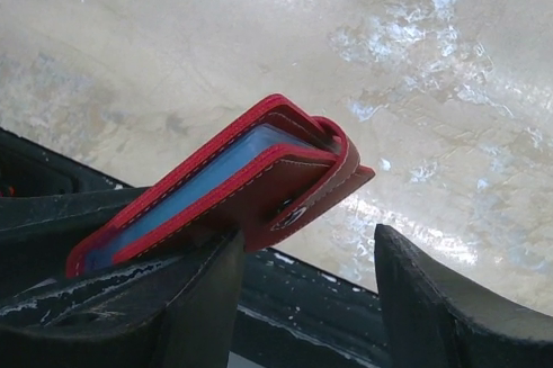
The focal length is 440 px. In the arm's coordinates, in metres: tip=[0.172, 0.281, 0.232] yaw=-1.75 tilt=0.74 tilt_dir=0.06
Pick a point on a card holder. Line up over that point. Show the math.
Card holder: pixel (282, 164)
Where the gripper would land: (318, 220)
Gap right in the picture ~ 0.002 m
Gap up in the picture ~ 0.028 m
Picture right, in the arm's axes = (cos(yaw), sin(yaw)) = (cos(-1.75), sin(-1.75)) = (-0.178, -0.984)
Picture up, in the arm's axes = (-sin(yaw), cos(yaw)) = (0.984, -0.178)
Move = gap right * picture right + gap up * picture up = 0.002 * (-0.178, -0.984) + 0.028 * (0.984, -0.178) = (0.027, -0.007) m
New position = tip + move = (0.172, 0.281) + (0.027, -0.007) = (0.199, 0.274) m
Distance to move = sqrt(0.027**2 + (-0.007)**2) = 0.028 m
Already lined up (within 0.02 m)? 0.028 >= 0.02, so no
